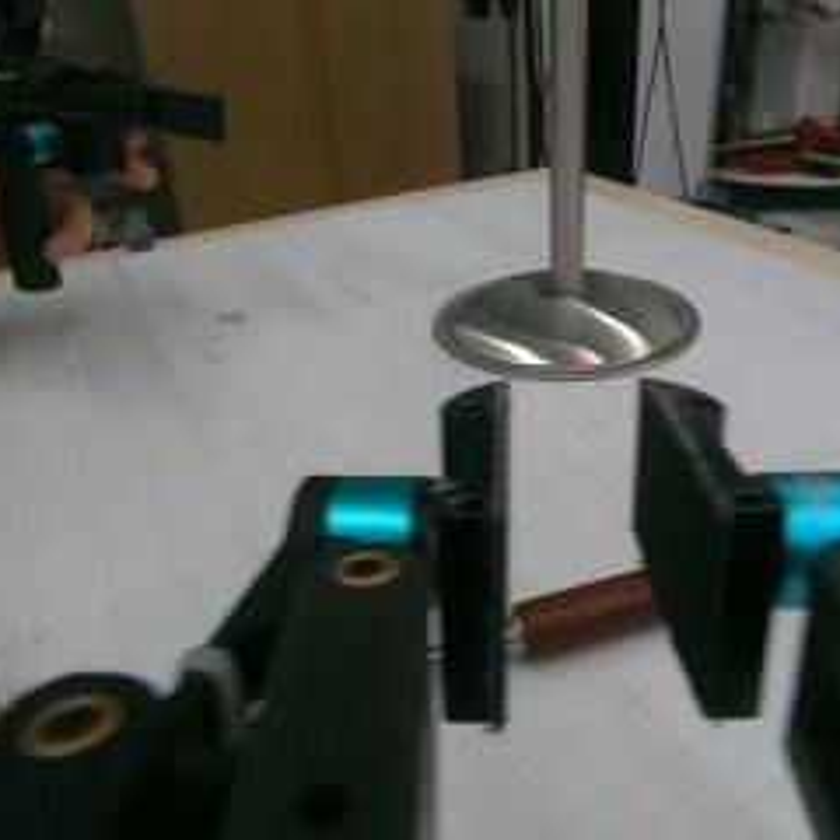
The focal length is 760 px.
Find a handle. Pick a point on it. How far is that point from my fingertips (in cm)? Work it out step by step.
Where the fingertips would meet: at (556, 463), depth ~ 11.2 cm
Handle: at (589, 614), depth ~ 21.4 cm
Forward = object depth - fingertip depth = 21.4 - 11.2 = 10.2 cm
Right of the fingertips ~ 1.7 cm
Down from the fingertips ~ 4.8 cm
Distance = sqrt(forward**2 + right**2 + down**2) = sqrt(10.2**2 + 1.7**2 + 4.8**2) = 11.4 cm
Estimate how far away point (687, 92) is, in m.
2.507
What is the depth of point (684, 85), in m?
2.485
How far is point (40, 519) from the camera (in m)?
0.290
